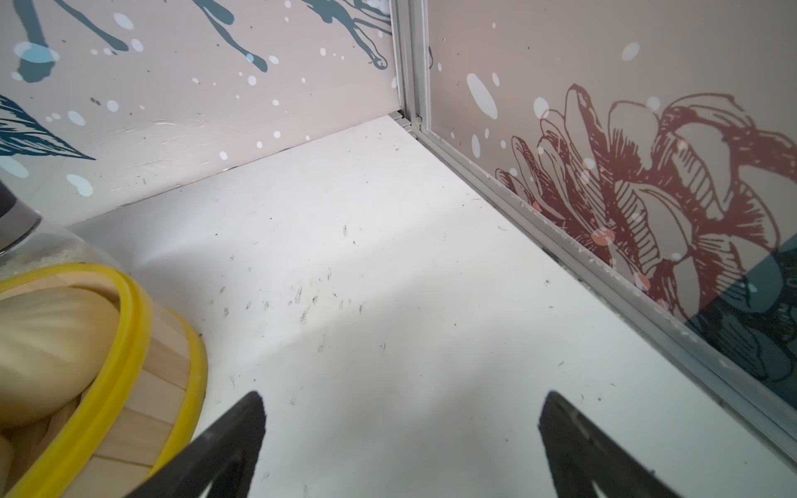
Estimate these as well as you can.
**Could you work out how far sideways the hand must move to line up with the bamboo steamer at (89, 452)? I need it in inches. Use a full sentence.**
The lateral offset of the bamboo steamer at (89, 452) from the gripper fingertips is 5.3 inches to the left.

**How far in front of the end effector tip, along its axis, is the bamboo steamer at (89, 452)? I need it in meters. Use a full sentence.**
The along-axis distance from the fingertips to the bamboo steamer at (89, 452) works out to 0.007 meters.

